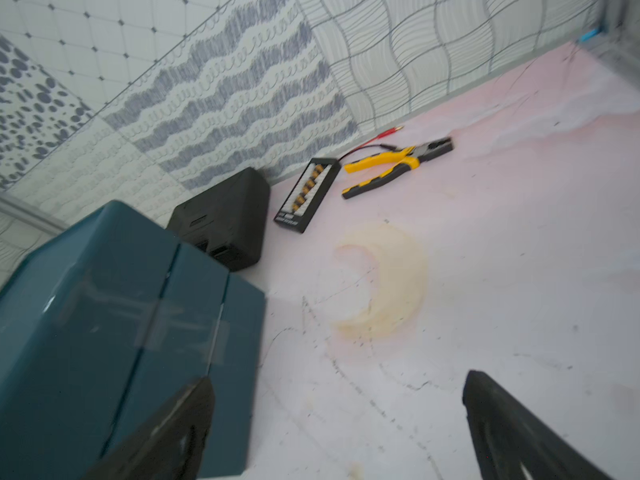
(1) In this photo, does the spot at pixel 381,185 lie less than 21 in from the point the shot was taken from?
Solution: yep
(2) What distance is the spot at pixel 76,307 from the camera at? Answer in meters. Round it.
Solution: 0.20 m
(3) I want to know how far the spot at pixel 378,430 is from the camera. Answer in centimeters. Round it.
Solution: 26 cm
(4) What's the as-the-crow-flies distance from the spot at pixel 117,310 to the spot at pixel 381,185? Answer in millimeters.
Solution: 342 mm
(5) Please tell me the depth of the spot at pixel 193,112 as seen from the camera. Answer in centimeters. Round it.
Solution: 51 cm
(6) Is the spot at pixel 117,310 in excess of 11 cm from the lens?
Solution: yep
